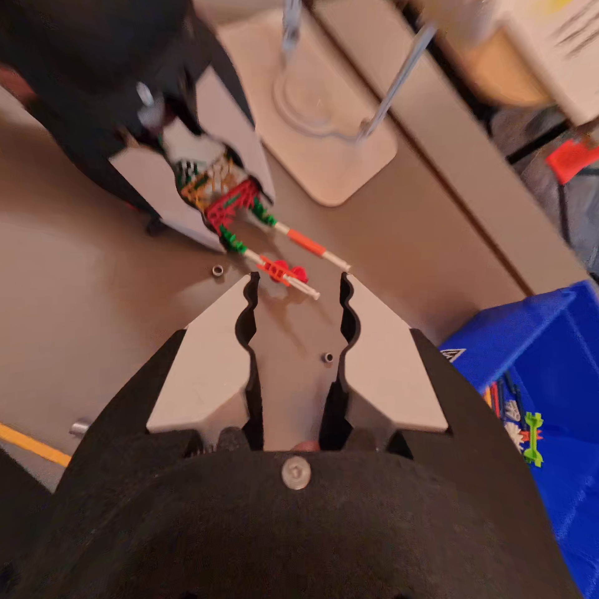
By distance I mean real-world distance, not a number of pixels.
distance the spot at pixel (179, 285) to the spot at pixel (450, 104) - 50.8 cm
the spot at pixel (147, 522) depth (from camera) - 4.3 cm
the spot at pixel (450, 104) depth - 41.4 cm
